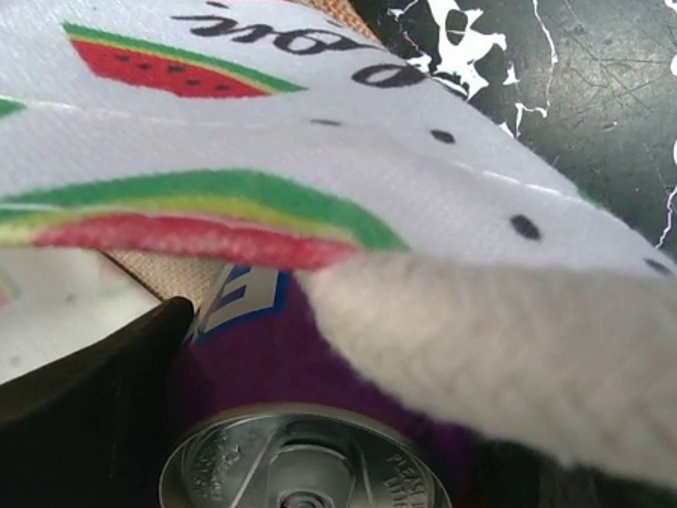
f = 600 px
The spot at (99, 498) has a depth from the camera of 8.4 cm.
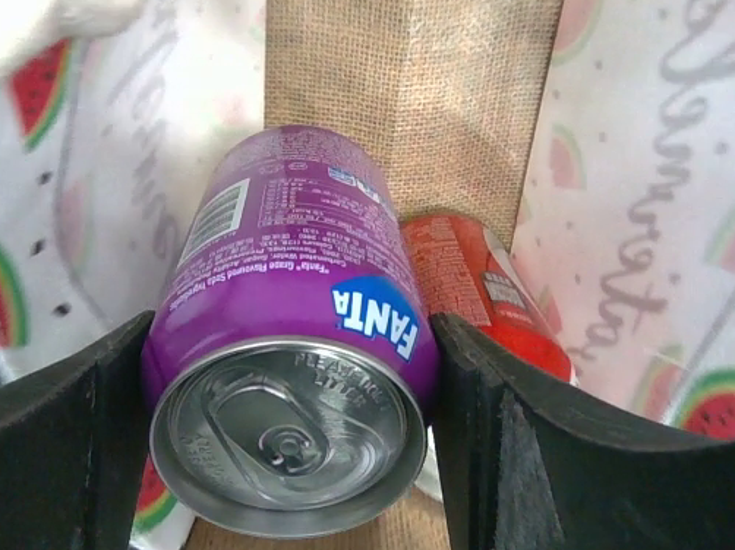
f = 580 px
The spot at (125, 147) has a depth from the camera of 14.5 cm.
